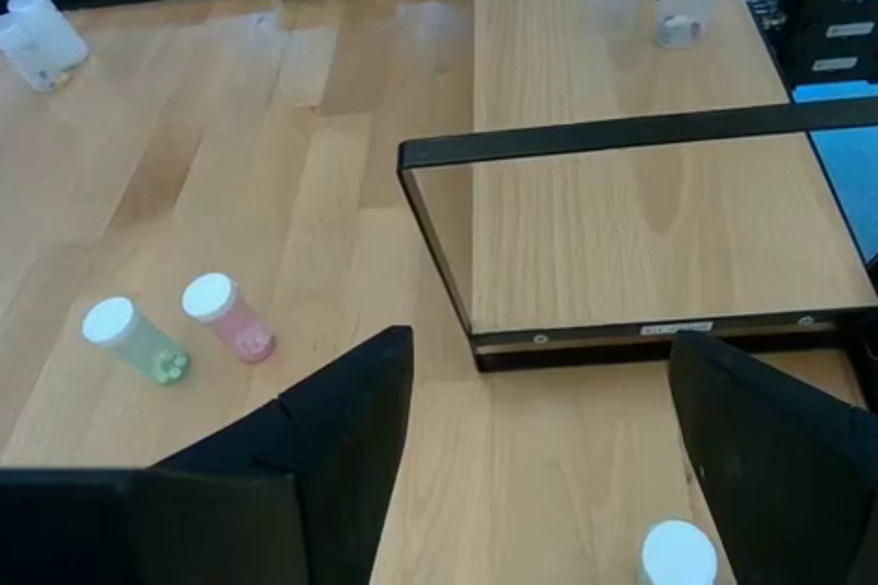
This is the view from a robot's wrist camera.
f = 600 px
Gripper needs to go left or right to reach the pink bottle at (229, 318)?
Left
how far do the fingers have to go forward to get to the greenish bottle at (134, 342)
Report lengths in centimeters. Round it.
Approximately 19 centimeters
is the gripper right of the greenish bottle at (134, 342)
Yep
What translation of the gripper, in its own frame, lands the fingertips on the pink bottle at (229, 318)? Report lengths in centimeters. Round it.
Left 15 centimeters; down 9 centimeters; forward 19 centimeters
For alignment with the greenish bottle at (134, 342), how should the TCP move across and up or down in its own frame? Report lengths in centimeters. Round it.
Left 20 centimeters; down 10 centimeters
